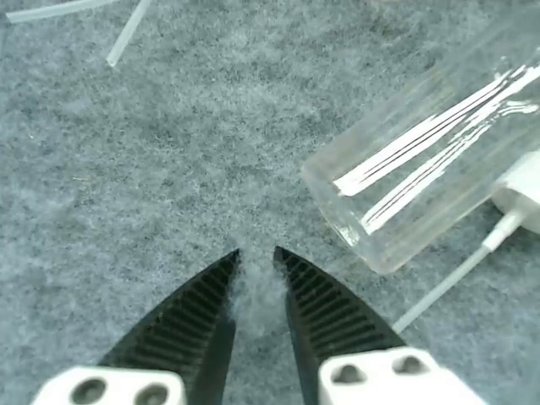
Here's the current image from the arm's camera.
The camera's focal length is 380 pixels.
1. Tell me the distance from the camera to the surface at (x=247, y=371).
Its depth is about 5.2 in.
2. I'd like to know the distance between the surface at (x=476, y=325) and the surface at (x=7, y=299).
That's roughly 6.5 in.
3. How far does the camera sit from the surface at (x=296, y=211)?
I'd estimate 5.3 in.
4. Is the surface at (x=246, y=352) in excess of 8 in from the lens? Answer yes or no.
No
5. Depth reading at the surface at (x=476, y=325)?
5.1 in or so.
